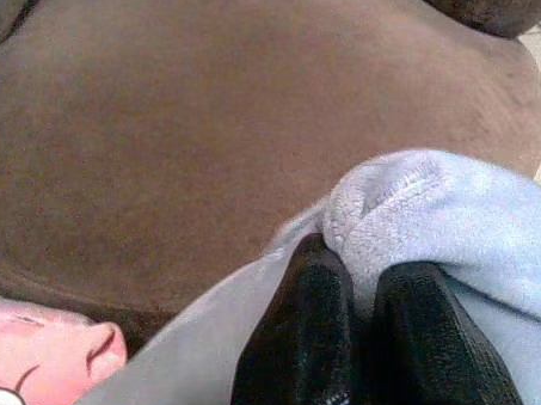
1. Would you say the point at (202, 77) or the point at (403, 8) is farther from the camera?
The point at (403, 8).
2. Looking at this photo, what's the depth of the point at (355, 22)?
60.0 centimeters.
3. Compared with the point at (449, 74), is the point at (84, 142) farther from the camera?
No.
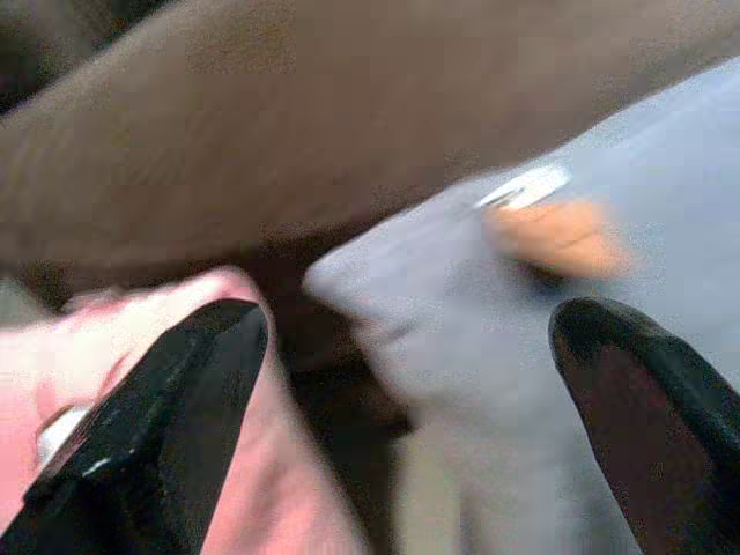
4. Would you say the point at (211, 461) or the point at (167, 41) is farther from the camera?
The point at (167, 41).
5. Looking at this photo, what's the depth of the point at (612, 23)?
24.6 centimeters.
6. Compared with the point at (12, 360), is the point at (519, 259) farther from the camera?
No.
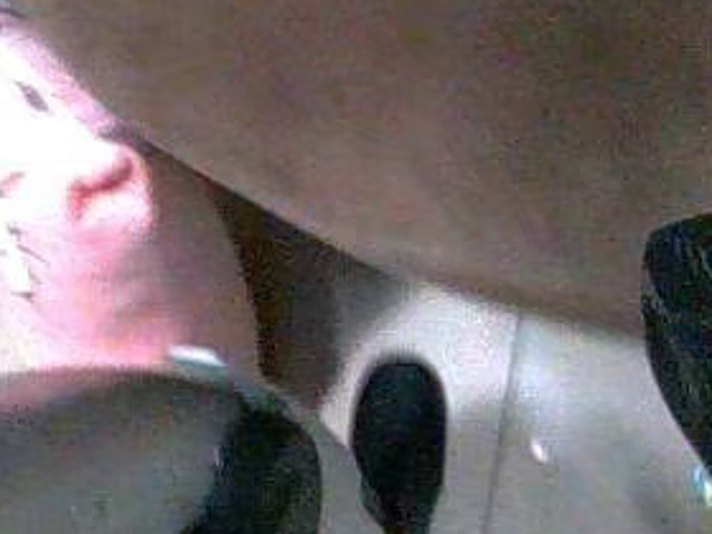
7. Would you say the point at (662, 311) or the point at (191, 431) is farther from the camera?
The point at (191, 431).
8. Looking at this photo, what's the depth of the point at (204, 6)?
41.6 centimeters.
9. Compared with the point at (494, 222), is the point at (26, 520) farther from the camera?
No.
